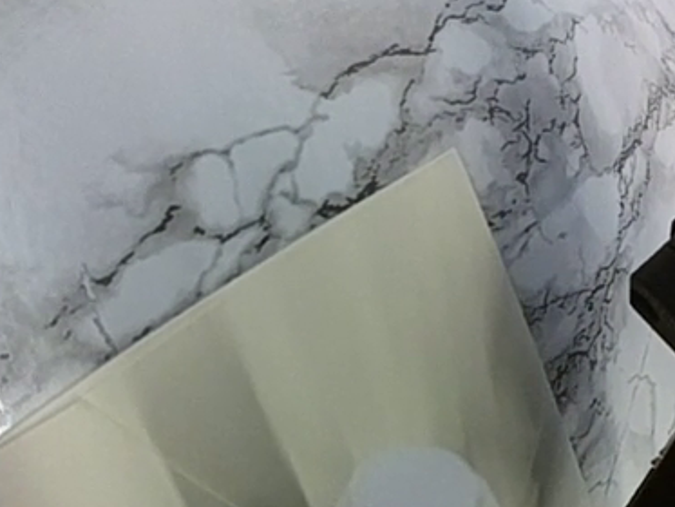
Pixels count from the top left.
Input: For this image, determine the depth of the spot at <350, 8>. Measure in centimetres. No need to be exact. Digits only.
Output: 12
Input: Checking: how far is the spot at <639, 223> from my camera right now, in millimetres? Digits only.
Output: 194
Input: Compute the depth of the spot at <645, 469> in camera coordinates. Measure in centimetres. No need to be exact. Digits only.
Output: 18
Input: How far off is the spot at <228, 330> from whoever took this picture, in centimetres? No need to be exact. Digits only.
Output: 9
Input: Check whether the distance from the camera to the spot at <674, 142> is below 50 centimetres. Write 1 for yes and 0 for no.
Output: 1
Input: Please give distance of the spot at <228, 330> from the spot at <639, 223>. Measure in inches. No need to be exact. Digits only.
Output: 6
